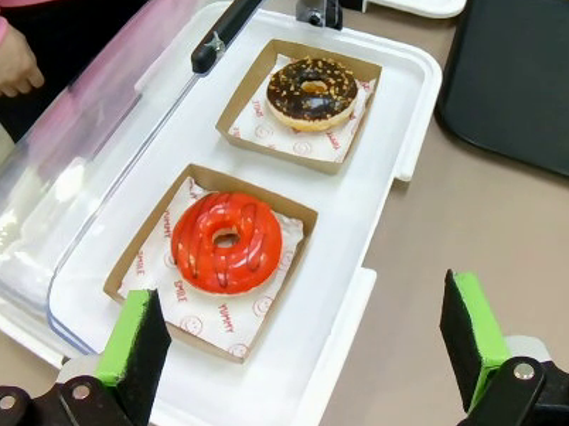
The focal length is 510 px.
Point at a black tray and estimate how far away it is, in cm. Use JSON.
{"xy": [541, 82], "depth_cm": 56.2}
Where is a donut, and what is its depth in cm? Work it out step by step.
Location: (221, 265)
Endpoints: (171, 243), (280, 243)
Size in pixels = 280 − 171 = 109 px
True size ≈ 9.0 cm
Distance = focal length × true size / size in pixels = 510 × 9.0 / 109 = 42.1 cm
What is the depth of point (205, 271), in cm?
39.9
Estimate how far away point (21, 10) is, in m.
0.689
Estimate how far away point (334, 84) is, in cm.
53.1
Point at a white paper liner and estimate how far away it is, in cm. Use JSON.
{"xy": [227, 321], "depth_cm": 40.3}
